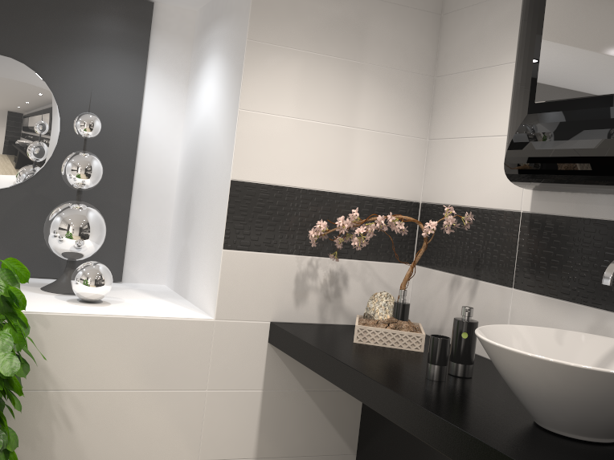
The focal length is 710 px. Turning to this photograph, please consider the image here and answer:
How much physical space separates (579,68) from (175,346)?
1.74m

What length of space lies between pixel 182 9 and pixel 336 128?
3.74ft

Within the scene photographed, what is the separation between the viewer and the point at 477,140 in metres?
2.86

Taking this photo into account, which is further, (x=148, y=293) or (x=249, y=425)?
(x=148, y=293)

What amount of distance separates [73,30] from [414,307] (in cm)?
203

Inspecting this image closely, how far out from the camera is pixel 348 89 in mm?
2986

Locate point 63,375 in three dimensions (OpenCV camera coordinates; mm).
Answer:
(-889, 531, 2607)

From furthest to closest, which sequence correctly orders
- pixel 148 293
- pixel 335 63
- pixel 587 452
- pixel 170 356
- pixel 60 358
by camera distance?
pixel 148 293 → pixel 335 63 → pixel 170 356 → pixel 60 358 → pixel 587 452

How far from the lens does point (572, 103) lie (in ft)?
6.80

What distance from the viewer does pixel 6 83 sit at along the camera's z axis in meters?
3.14

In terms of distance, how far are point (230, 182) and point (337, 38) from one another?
2.50 feet

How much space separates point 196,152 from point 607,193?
180 centimetres

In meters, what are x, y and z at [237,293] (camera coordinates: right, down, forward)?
(-0.28, 0.25, 2.86)

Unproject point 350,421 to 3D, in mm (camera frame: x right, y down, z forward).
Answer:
(187, 822, 3129)

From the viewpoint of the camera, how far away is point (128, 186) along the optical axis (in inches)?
136

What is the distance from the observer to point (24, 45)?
3190 millimetres

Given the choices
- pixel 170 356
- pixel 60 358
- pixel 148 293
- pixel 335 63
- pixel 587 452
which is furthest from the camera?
pixel 148 293

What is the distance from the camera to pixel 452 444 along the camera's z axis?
1811 millimetres

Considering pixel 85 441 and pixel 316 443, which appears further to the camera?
pixel 316 443

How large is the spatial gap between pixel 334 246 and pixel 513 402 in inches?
44.0

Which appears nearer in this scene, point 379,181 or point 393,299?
point 393,299

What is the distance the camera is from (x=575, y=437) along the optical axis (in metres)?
1.81

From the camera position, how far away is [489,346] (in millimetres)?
1837
